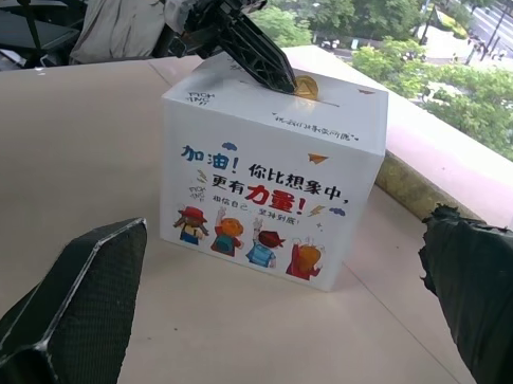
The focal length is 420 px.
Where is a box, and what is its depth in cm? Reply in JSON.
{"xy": [268, 174], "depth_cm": 30.5}
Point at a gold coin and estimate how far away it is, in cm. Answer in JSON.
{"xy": [306, 84], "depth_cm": 34.8}
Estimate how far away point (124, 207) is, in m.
0.402
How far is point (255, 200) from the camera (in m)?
0.321
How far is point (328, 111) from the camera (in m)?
0.312
